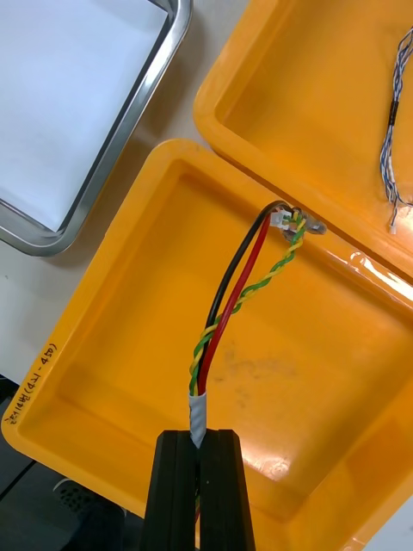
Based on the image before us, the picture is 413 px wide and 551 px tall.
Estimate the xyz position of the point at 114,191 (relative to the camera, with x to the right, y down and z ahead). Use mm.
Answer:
(-79, -78, 315)

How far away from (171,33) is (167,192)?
0.122m

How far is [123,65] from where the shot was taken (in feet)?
0.944

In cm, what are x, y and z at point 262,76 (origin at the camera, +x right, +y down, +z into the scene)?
(5.4, -17.0, 28.7)

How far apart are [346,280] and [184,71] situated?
237mm

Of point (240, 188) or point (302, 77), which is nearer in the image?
point (240, 188)

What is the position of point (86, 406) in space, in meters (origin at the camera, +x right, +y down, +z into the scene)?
(-0.121, 0.141, 0.363)

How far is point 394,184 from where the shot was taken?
300mm

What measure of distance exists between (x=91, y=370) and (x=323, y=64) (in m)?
0.359

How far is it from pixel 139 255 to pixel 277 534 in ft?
1.121

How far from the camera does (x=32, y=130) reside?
0.991 ft

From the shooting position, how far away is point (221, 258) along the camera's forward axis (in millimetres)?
323

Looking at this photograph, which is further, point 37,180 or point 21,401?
point 37,180

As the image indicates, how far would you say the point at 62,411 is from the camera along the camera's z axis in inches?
13.64

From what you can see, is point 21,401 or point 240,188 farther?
point 21,401

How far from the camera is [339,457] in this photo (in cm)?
36.5

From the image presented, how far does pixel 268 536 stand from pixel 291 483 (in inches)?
2.34

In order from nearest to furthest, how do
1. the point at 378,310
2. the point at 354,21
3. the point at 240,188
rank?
the point at 240,188
the point at 354,21
the point at 378,310

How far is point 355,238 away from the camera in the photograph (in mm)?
251

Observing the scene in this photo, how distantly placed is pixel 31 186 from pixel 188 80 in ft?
0.560

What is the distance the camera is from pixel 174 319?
33.8 centimetres

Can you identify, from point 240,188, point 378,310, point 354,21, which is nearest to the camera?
point 240,188

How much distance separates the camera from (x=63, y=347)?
0.914ft
